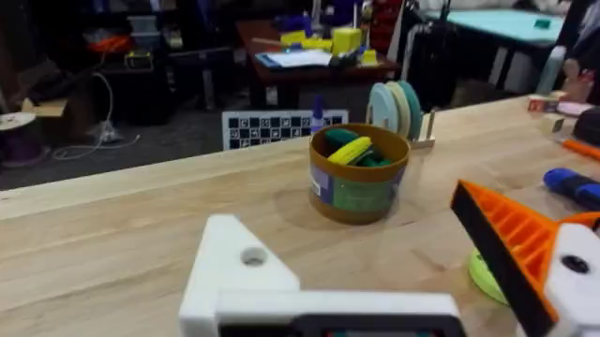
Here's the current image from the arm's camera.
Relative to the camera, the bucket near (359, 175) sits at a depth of forty-three centimetres.
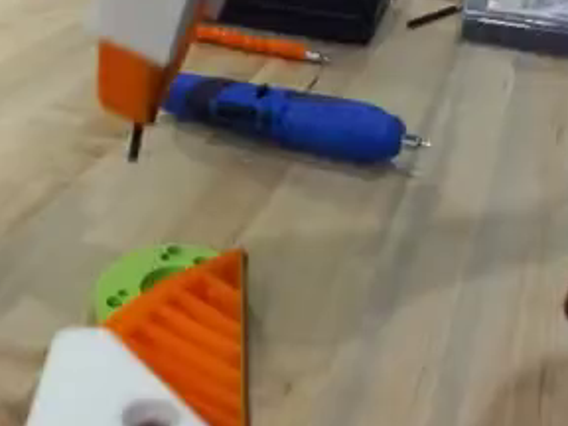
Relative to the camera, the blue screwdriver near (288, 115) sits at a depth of fifty-six centimetres.
